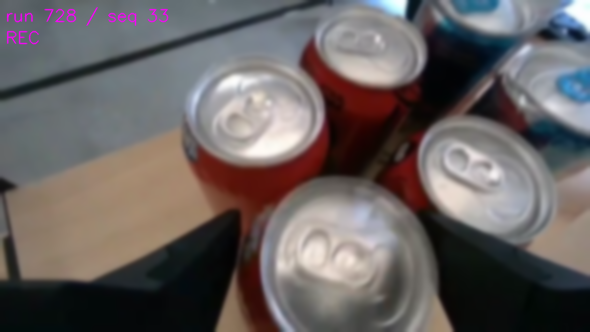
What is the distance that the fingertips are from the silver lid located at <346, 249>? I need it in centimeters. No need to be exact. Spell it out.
three centimetres
